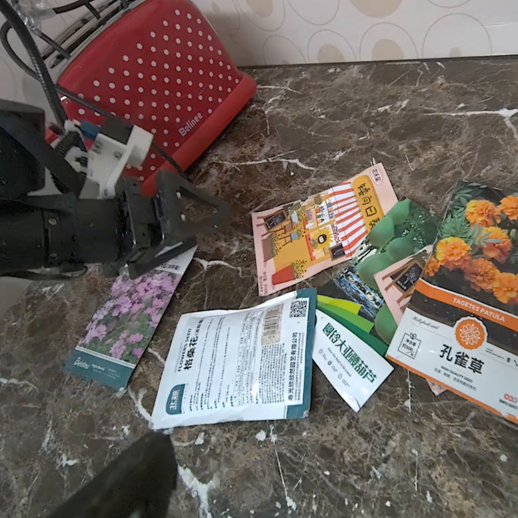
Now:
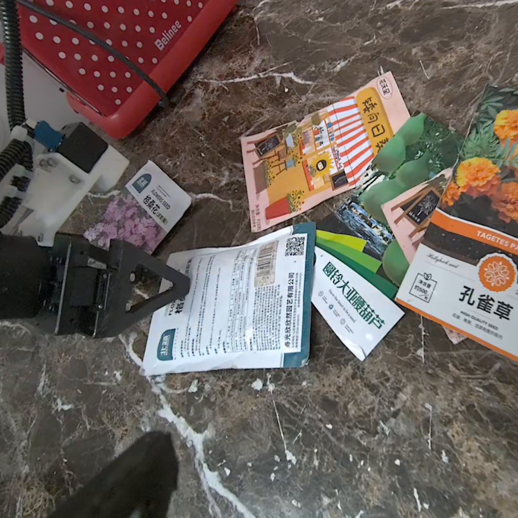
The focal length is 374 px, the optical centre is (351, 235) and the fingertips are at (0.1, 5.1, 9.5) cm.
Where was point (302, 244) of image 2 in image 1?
[304, 307]
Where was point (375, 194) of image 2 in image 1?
[368, 265]
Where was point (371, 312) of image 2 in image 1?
[365, 367]
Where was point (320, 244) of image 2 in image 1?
[320, 307]
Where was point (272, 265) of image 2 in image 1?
[277, 325]
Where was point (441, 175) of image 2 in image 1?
[423, 250]
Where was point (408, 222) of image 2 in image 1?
[396, 289]
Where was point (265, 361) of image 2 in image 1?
[269, 413]
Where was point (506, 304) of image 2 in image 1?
[478, 360]
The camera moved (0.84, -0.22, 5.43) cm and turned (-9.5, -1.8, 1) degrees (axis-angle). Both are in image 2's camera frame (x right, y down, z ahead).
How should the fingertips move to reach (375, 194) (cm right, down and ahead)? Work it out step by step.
Match in image 1: (368, 265)
Lens distortion: small
Without the rotation = (368, 265) rotated by (9.5, 1.8, -1) degrees = (380, 202)
Shift in y = 202 - 194 = 8 px, too small to triangulate
Depth: about 31.4 cm
Right of the camera: about 2.0 cm
Down from the camera: about -3.2 cm
Offset = (right, down, depth) - fingertips = (2.0, -3.2, 31.4) - (0.1, 5.1, 9.5) = (1.9, -8.3, 21.9) cm
Between the fingers? no
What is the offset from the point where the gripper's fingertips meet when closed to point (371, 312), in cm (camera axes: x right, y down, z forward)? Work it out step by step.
Match in image 1: (365, 367)
Lens distortion: small, but non-square pixels can throw off triangulation
Depth: about 27.0 cm
Right of the camera: about 1.5 cm
Down from the camera: about 5.2 cm
Offset = (right, down, depth) - fingertips = (1.5, 5.2, 27.0) - (0.1, 5.1, 9.5) = (1.4, 0.1, 17.5) cm
Between the fingers? no
